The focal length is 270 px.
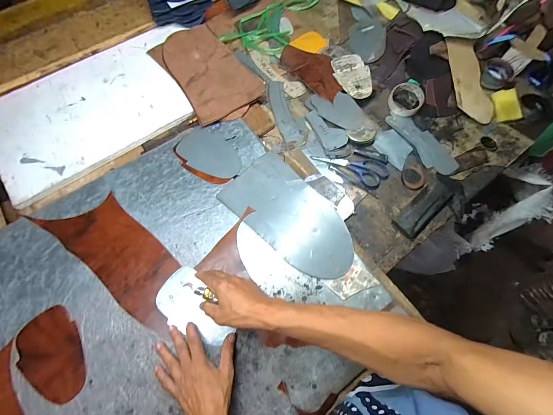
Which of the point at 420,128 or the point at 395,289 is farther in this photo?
the point at 420,128

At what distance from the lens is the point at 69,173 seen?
0.632 m

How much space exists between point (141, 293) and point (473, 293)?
5.254ft

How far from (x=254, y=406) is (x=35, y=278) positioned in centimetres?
48.3

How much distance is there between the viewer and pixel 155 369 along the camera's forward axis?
464 millimetres

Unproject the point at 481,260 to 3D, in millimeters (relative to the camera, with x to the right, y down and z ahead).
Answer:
(1084, 278, 1442)

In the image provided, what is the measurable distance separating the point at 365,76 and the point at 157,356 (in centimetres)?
80.4

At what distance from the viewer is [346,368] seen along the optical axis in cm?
45.7

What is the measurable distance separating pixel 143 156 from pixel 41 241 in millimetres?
269

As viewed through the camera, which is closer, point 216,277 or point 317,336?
point 317,336

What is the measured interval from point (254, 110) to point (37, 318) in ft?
2.041

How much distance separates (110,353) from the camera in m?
0.484

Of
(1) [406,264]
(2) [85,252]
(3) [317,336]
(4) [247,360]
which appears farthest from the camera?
(1) [406,264]

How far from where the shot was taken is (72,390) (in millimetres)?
463

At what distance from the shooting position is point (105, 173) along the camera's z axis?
24.89 inches

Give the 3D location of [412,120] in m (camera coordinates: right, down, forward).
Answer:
(0.363, -0.233, 0.730)

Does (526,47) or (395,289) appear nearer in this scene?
(395,289)

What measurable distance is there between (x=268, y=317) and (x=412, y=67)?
2.561 feet

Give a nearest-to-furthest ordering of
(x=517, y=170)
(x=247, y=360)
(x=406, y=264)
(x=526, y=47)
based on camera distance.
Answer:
(x=247, y=360) → (x=526, y=47) → (x=517, y=170) → (x=406, y=264)

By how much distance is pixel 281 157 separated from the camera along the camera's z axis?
2.200 feet

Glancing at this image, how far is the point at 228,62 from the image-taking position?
71.9cm

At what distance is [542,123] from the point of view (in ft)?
2.303

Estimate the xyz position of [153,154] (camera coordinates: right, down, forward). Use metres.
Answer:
(-0.293, -0.125, 0.650)
